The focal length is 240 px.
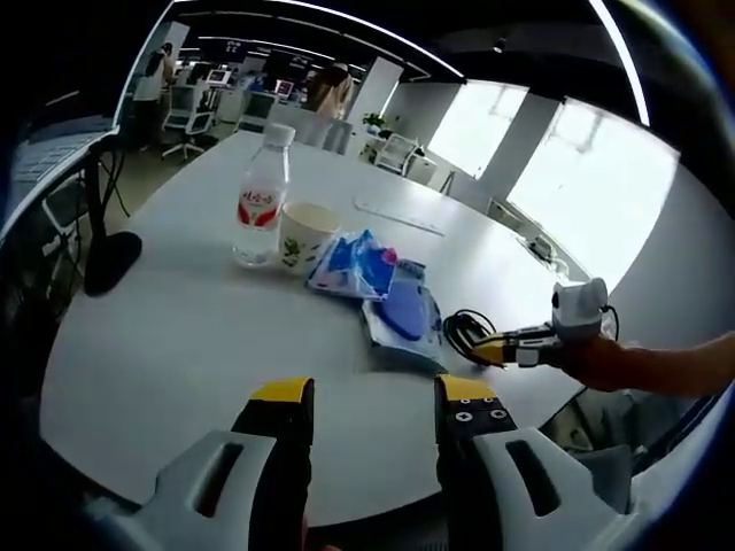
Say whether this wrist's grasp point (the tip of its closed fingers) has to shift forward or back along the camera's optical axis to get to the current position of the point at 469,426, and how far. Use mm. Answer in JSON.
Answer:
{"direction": "back", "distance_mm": 56}

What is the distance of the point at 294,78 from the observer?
2.273 meters

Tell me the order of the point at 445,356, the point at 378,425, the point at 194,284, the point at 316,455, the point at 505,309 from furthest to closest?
the point at 505,309 > the point at 445,356 > the point at 194,284 > the point at 378,425 > the point at 316,455

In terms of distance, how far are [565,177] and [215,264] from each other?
315.2 centimetres

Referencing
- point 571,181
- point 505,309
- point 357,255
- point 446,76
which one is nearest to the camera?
point 357,255

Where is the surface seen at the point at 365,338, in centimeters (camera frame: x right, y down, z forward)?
(-1.0, 7.4, 27.6)

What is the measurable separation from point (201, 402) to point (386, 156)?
350.1cm

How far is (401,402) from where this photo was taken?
0.224m

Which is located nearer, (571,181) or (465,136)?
(571,181)

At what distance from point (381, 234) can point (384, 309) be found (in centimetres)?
23.8

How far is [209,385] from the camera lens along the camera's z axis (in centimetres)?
15.3

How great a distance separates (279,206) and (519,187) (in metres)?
3.182

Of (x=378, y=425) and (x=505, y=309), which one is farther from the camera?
(x=505, y=309)

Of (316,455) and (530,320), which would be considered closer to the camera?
(316,455)

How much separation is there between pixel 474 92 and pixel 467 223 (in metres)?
3.987

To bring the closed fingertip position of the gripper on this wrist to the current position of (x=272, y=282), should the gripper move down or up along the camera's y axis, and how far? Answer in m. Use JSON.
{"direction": "up", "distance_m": 0.040}

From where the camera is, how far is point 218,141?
7.909 ft

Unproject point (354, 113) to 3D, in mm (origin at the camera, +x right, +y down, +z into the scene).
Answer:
(-454, -3571, 4521)

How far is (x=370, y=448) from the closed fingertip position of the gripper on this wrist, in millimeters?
113

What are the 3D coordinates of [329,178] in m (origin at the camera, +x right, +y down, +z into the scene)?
(-0.134, -0.280, 0.664)

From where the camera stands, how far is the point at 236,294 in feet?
0.778

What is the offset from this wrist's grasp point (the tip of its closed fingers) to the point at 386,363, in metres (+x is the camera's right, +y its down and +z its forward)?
(0.016, 0.049, 0.134)

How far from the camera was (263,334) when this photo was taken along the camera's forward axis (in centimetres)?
21.9

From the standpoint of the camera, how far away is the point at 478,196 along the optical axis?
5.524ft

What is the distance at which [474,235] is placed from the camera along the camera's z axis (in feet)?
2.874

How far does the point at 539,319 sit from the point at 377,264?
1.687 feet

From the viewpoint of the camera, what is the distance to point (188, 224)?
277mm
